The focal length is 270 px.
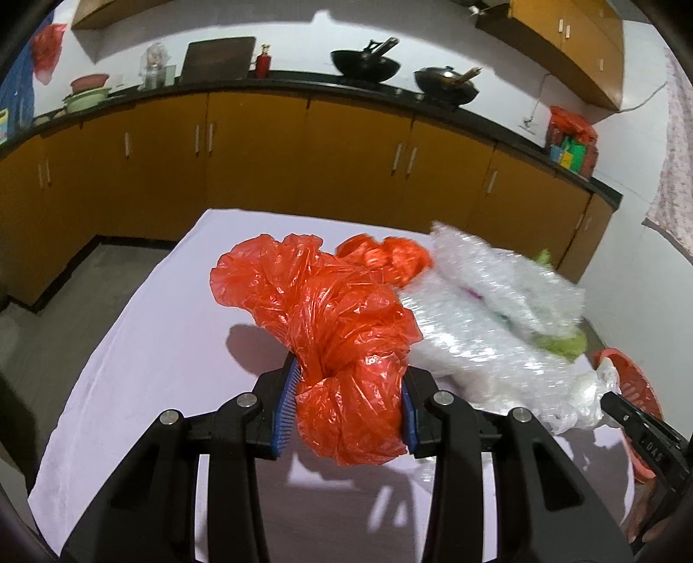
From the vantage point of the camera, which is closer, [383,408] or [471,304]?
[383,408]

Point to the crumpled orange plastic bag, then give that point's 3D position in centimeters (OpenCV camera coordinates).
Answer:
[347,342], at (0.1, 2.4, 9.8)

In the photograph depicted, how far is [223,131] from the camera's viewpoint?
79.2 centimetres

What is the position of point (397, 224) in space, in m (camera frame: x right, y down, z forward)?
(0.214, -0.231, 1.073)

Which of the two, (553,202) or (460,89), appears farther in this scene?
(553,202)

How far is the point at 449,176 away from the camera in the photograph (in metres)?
0.95

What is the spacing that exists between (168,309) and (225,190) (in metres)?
0.86

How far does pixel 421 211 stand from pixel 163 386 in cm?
105.6

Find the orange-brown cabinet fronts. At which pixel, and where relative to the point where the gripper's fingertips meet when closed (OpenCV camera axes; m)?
(259, 155), offset (-0.316, -0.491, 0.735)

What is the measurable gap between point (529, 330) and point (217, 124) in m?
1.05

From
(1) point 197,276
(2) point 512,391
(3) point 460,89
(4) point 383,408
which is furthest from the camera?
(3) point 460,89

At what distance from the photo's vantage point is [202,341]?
20.2cm

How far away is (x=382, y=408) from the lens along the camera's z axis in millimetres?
82

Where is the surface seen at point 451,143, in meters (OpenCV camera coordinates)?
(0.406, -0.521, 0.868)

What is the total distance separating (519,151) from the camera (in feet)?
2.85

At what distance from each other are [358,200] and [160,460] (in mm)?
1027

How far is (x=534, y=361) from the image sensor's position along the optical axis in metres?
0.15

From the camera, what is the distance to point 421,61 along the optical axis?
1.05 meters

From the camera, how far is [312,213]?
1026 millimetres
